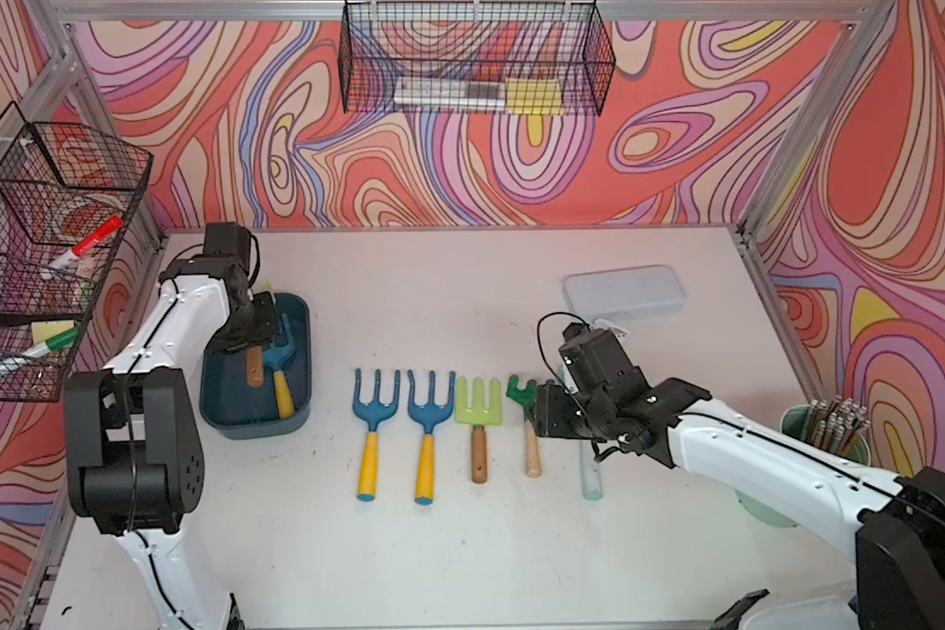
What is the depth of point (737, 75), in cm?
102.4
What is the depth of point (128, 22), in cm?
94.5
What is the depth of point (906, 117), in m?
0.86
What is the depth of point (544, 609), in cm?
81.9
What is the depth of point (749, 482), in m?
0.54
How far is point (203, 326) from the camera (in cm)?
63.8
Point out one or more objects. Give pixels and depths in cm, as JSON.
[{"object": "blue fork yellow handle", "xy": [429, 413], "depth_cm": 98.2}, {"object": "translucent plastic lidded box", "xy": [618, 291], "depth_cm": 110.6}]
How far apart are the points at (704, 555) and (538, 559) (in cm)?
22.5
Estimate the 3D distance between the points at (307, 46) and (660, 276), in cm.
72.4
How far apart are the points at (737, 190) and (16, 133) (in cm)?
120.7
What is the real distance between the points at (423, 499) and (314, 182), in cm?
62.4
